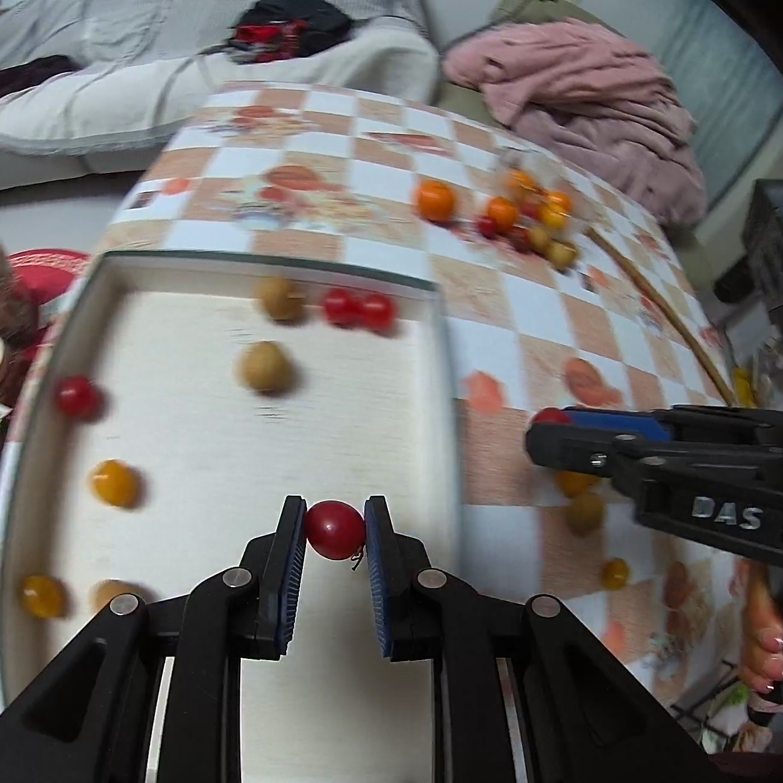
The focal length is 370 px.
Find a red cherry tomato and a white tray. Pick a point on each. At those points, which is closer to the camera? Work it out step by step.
Red cherry tomato: at (334, 529), depth ~ 10.7 cm
White tray: at (429, 338), depth ~ 21.0 cm
Comparison: 10.7 < 21.0
Closer: red cherry tomato
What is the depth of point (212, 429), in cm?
18.2
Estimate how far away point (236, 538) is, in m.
0.163
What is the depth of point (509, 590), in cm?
17.8
